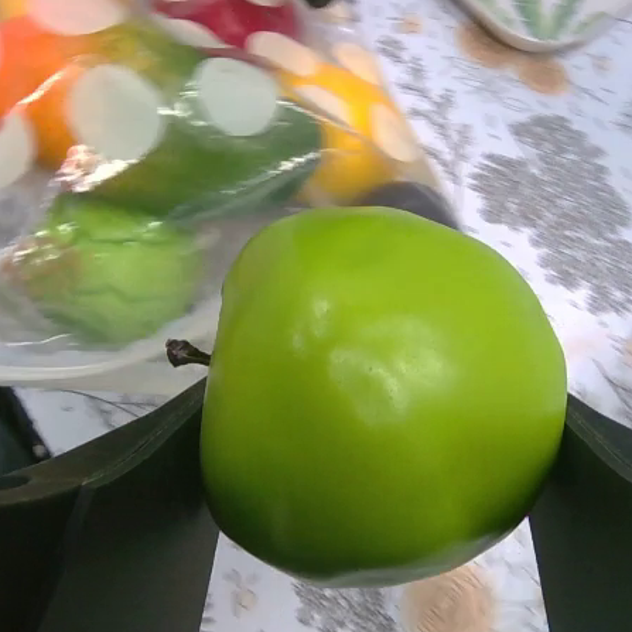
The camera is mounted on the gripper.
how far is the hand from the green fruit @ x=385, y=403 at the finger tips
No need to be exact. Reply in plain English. Around 0.06 m, I'd say.
